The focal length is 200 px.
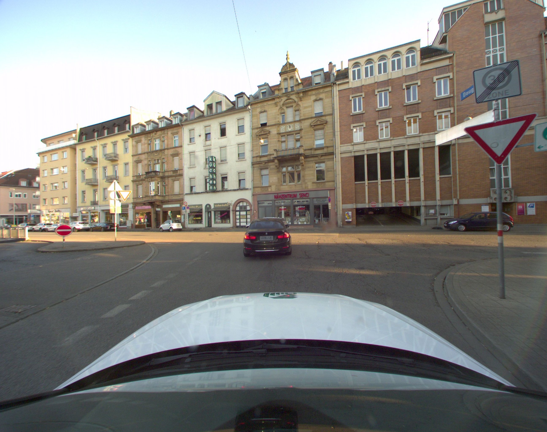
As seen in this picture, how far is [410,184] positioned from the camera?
2126 centimetres

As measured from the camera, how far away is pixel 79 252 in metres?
10.1

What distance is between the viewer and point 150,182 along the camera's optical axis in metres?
32.8

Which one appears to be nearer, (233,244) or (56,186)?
(233,244)

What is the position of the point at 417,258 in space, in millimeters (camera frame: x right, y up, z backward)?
(4634, -1410, -6764)

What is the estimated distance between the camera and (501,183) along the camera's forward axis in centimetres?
1877

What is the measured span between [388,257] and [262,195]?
826 inches

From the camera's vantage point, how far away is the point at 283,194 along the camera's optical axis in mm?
25655

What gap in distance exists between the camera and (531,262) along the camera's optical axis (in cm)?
553

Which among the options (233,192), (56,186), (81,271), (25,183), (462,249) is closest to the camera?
(81,271)

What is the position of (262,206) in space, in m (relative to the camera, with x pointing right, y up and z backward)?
(-1.96, 1.07, -26.81)

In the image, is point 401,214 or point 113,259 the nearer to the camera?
point 113,259

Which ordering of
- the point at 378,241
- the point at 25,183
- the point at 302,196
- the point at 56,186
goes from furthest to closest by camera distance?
1. the point at 25,183
2. the point at 56,186
3. the point at 302,196
4. the point at 378,241

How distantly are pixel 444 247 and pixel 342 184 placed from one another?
51.6 feet

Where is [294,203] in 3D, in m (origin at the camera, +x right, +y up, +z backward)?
(2.13, 1.38, -25.33)

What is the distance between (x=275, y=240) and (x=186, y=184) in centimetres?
2829

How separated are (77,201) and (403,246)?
182 ft

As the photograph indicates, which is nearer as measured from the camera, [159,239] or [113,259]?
[113,259]

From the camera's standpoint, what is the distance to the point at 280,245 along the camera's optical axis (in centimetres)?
679

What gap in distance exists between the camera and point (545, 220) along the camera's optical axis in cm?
1764

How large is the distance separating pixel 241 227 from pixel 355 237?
18.5m

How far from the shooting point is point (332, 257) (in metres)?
7.10

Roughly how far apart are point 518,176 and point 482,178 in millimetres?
2480
